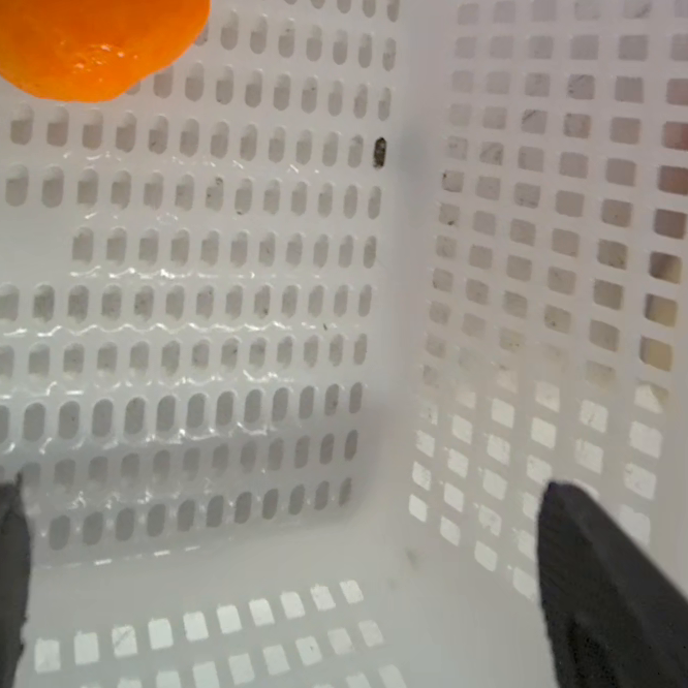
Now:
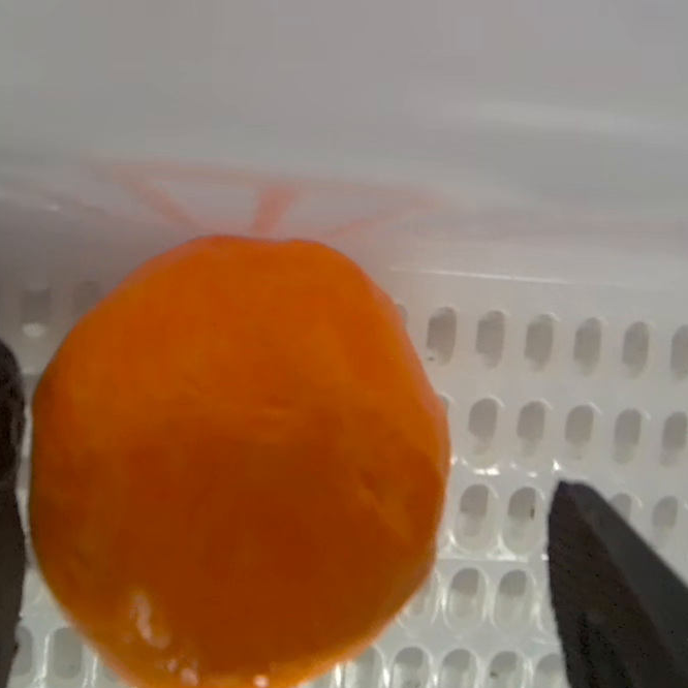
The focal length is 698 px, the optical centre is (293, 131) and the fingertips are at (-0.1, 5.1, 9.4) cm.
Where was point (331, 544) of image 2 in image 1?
out of view
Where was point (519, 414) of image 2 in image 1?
[252, 25]
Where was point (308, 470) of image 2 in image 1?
out of view
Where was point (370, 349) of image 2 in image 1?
out of view
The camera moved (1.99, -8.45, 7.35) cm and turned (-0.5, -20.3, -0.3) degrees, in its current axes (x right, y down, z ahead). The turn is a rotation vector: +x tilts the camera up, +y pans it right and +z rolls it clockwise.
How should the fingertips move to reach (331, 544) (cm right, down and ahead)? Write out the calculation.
Match in image 1: out of view, so can't triangulate
Depth ~ 8.9 cm
Right of the camera ~ 0.5 cm
Down from the camera ~ 4.9 cm
From the fingertips = (right, down, depth) - fingertips = (0.5, 4.9, 8.9) - (-0.1, 5.1, 9.4) = (0.6, -0.2, -0.5) cm
Between the fingers? yes
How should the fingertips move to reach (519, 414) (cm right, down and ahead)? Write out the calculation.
Match in image 1: (252, 25)
Lens distortion: small
Corrected for the turn = (252, 25) rotated by (0.5, 20.3, 0.3) degrees = (506, 14)
Shift in y = 14 - 414 = -400 px
Pixels from centre = 14 - 131 = -117 px
Depth = (focal length * move down - pixels from centre * move ahead) / shift = (698 * (-8.45) - (-117) * 7.35) / (-400) = (-5898.1 - (-859.95)) / (-400) = -5038.15 / (-400) = 12.6 cm
Right of the camera ~ 4.1 cm
Down from the camera ~ 4.8 cm
From the fingertips = (right, down, depth) - fingertips = (4.1, 4.8, 12.6) - (-0.1, 5.1, 9.4) = (4.2, -0.3, 3.2) cm
Between the fingers? no
